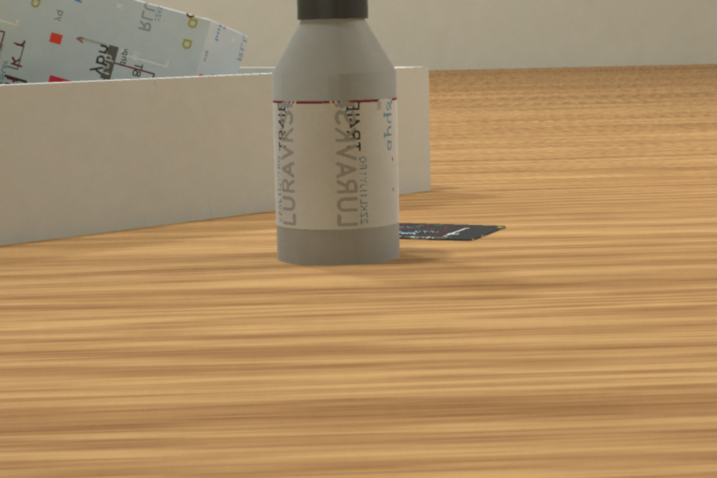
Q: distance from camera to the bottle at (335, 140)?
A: 25.6 inches
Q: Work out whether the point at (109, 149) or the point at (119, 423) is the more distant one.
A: The point at (109, 149)
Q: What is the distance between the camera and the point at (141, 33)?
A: 34.9 inches
